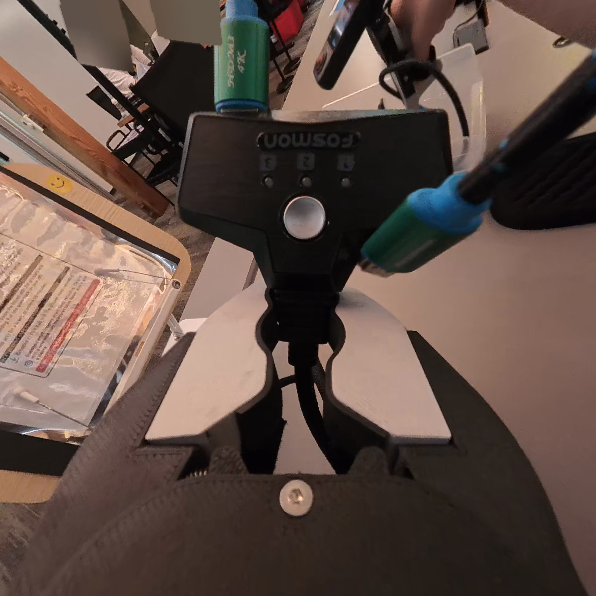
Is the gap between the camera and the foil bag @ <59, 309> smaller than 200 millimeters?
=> no
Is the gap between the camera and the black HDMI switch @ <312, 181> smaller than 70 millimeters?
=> no
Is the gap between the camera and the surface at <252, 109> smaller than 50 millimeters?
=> no
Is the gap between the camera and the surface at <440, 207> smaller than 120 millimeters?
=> yes
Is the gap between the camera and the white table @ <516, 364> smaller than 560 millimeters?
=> yes
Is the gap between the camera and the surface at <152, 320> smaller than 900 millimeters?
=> yes
